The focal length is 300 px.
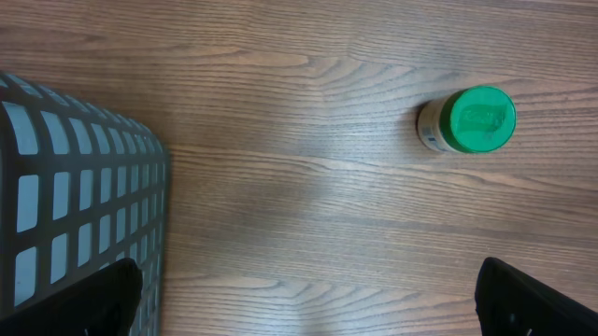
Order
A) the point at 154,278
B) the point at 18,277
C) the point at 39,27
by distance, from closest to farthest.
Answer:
the point at 18,277, the point at 154,278, the point at 39,27

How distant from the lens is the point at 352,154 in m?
0.380

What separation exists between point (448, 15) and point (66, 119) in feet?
1.327

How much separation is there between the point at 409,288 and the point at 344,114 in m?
0.242

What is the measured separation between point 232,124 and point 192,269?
0.194 metres

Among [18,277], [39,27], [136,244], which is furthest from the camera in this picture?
[39,27]

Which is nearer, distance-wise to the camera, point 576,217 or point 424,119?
point 424,119

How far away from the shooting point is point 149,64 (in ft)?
1.219

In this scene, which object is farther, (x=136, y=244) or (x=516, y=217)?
(x=516, y=217)

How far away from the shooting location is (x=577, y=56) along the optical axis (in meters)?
0.371

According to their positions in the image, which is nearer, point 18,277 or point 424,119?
point 18,277

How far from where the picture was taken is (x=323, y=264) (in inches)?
15.41

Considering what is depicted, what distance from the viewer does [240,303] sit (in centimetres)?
39.6

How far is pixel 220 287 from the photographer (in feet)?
1.292

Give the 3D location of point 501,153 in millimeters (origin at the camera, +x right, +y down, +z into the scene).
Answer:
(254, -19, 380)

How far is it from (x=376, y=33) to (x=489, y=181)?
0.770 feet

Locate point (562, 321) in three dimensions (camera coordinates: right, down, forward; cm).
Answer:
(5.7, 3.3, 6.5)

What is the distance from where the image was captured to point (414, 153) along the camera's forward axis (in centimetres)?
38.0

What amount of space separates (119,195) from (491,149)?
13.23 inches

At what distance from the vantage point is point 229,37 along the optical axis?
369 millimetres

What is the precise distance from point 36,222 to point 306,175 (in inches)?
10.63

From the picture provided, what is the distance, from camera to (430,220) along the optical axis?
0.387 meters

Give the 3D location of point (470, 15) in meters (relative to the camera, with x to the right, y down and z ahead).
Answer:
(0.208, -0.188, 0.367)
